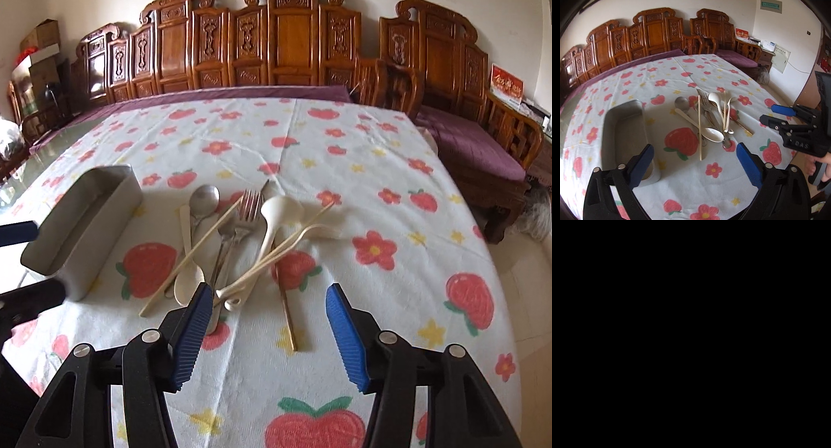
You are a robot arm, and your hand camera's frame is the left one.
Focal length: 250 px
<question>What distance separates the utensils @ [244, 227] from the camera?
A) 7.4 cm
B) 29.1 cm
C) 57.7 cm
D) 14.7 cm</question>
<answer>B) 29.1 cm</answer>
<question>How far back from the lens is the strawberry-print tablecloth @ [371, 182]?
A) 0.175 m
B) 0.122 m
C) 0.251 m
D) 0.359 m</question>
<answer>D) 0.359 m</answer>
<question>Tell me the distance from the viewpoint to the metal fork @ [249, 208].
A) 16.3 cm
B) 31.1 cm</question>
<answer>B) 31.1 cm</answer>
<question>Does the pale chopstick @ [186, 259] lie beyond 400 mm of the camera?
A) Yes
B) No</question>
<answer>B) No</answer>
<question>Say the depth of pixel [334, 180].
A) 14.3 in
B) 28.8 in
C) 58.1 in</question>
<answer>A) 14.3 in</answer>
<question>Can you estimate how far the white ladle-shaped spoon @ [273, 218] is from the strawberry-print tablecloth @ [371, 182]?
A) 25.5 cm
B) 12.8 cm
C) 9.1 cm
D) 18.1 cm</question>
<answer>D) 18.1 cm</answer>
